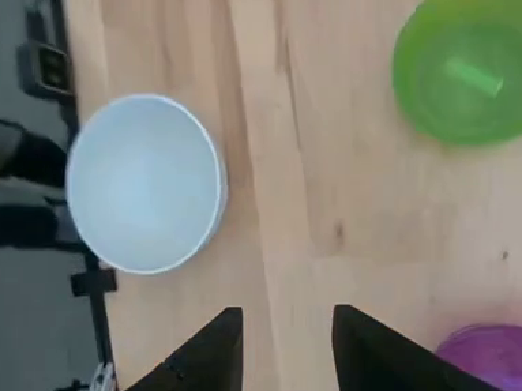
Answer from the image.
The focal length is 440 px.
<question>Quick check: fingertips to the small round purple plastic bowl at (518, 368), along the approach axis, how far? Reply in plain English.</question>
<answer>The fingertips would draw level with the small round purple plastic bowl at (518, 368) after a forward move of 19.0 centimetres.</answer>
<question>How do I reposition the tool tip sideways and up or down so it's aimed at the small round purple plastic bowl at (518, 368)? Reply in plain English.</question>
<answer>The gripper is lined up with the small round purple plastic bowl at (518, 368) once it moves 20.4 centimetres to the right and 15.0 centimetres down.</answer>
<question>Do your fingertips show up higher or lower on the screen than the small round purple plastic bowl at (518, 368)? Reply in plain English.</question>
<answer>In the image, the fingertips appear higher than the small round purple plastic bowl at (518, 368).</answer>
